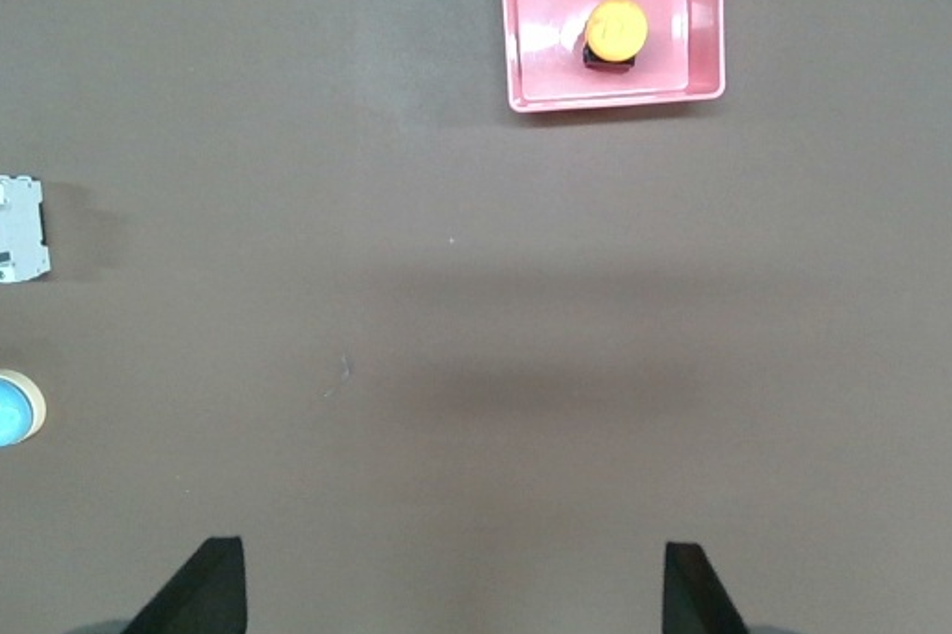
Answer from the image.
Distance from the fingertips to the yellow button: 38.4cm.
